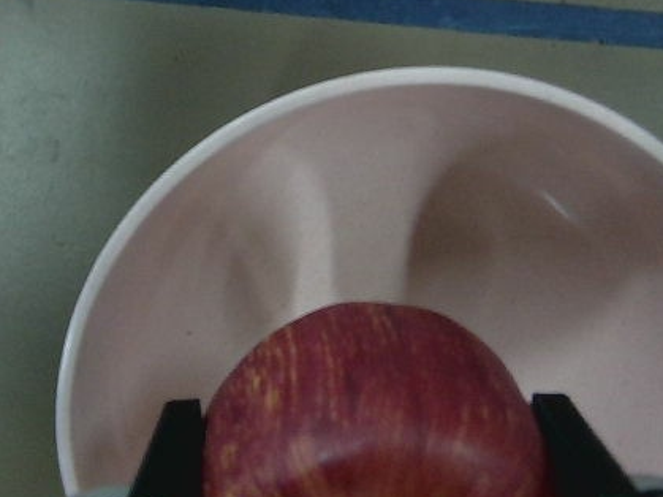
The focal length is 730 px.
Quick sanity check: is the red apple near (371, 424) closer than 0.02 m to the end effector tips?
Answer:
no
